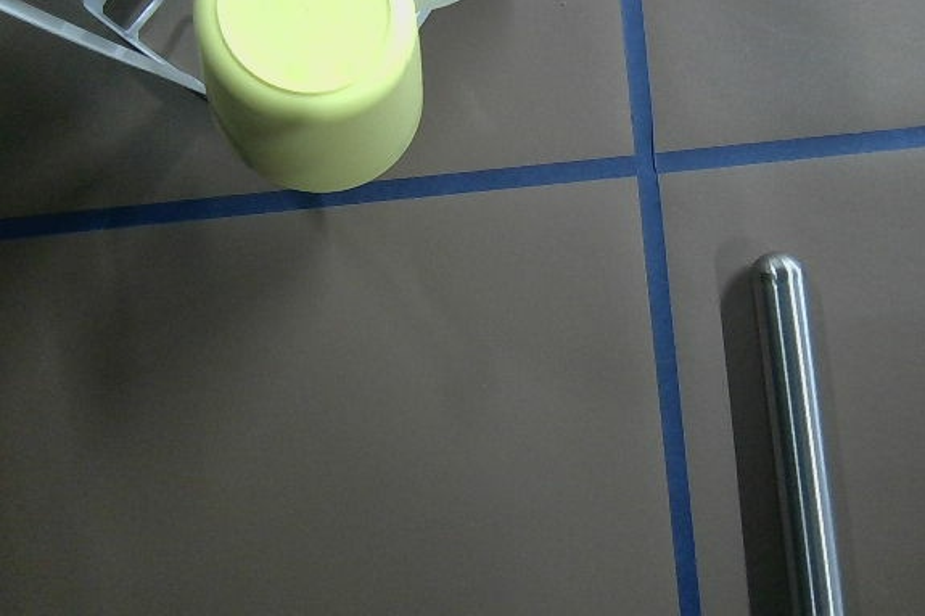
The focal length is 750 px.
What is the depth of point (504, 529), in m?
0.351
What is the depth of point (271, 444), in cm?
35.1
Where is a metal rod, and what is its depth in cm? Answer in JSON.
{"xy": [781, 295], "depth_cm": 33.3}
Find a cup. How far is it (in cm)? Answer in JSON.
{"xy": [306, 24], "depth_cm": 19.4}
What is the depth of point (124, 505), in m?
0.351
